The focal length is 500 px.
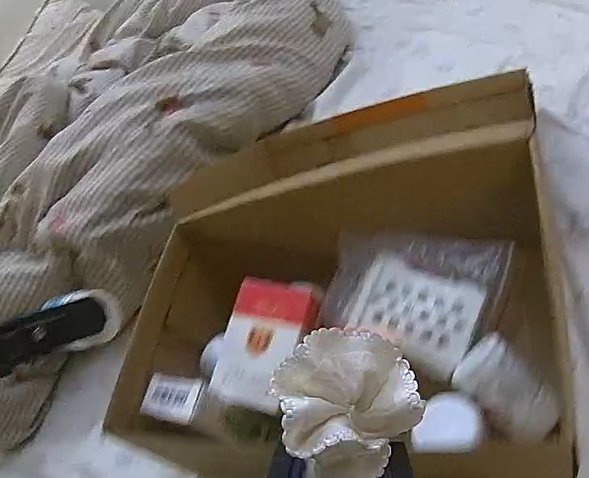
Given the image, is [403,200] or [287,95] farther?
[287,95]

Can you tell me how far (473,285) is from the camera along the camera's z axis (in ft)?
0.943

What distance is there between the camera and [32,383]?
49.2cm

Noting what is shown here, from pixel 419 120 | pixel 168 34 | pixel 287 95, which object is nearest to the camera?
pixel 419 120

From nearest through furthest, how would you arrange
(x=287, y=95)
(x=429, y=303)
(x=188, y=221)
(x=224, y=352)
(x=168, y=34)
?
(x=429, y=303)
(x=224, y=352)
(x=188, y=221)
(x=287, y=95)
(x=168, y=34)

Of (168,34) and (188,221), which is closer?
(188,221)

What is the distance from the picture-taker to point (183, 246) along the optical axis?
40.1 cm

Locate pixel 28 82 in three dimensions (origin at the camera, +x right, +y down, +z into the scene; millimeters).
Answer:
(-374, -234, 610)

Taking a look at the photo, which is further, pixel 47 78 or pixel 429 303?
pixel 47 78

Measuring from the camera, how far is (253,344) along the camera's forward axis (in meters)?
0.338

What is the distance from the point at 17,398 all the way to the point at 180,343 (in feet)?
0.830

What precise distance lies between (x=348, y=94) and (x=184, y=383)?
1.355ft

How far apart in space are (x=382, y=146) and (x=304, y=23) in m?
0.252

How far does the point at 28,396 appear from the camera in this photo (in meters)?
0.481

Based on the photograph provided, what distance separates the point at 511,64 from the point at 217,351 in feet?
1.389

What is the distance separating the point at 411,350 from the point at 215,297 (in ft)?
0.624

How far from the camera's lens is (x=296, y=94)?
1.927 feet

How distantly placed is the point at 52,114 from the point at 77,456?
45.4 cm

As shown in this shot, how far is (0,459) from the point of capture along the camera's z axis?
48.5cm

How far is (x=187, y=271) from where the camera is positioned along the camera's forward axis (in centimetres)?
39.8

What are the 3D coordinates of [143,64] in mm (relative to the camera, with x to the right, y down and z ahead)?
(-248, -293, 760)

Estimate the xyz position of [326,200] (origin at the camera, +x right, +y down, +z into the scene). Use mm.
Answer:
(22, -27, 346)

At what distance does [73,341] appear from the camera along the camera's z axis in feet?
0.672
